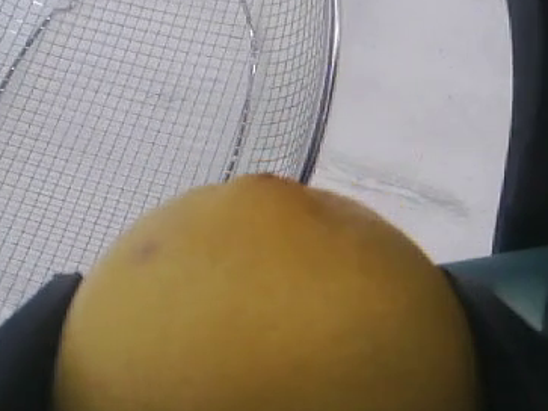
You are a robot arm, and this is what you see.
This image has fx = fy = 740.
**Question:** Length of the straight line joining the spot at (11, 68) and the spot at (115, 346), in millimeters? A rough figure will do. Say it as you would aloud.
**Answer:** three hundred five millimetres

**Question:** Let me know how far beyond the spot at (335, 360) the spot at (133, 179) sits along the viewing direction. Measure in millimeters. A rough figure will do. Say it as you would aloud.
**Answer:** two hundred sixty millimetres

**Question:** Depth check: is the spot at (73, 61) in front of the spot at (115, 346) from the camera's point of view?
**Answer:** no

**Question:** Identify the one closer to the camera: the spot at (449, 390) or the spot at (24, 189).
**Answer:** the spot at (449, 390)

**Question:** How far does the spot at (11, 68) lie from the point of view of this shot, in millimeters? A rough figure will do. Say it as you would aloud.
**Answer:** three hundred sixty-one millimetres

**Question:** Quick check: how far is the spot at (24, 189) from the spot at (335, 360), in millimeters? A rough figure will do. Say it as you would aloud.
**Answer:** two hundred ninety-one millimetres

